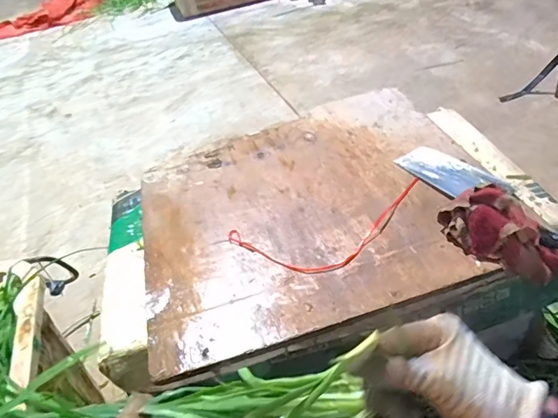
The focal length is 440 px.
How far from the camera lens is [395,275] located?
53.7cm

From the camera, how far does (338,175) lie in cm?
71.3

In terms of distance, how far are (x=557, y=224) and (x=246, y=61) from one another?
1.816 meters

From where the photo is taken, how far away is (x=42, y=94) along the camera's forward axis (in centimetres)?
223.7

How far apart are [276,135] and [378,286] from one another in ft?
1.302

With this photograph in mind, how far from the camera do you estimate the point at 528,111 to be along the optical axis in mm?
1448

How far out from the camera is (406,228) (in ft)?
1.959

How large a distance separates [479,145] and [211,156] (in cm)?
47.5

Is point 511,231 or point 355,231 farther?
point 355,231

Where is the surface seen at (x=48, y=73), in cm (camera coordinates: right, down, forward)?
(-120.9, -71.8, 241.9)

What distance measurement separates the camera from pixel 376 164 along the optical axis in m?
0.721

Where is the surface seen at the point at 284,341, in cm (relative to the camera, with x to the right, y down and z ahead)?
(0.7, 14.7, 49.0)

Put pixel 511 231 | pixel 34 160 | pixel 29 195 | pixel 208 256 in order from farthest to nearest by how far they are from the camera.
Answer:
pixel 34 160
pixel 29 195
pixel 208 256
pixel 511 231

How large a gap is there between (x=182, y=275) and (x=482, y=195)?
1.303 feet

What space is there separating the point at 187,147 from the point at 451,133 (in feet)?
3.607

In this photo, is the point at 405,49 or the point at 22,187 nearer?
the point at 22,187

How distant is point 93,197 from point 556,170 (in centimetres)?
145.6

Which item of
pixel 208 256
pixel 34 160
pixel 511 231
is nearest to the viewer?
pixel 511 231

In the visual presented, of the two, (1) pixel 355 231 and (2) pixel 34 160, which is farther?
(2) pixel 34 160

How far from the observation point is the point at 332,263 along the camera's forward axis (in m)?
0.567

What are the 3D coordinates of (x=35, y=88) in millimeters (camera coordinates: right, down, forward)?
(-1208, -602, 2291)

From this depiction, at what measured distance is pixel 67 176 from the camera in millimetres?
1599

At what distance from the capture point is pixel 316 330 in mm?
496
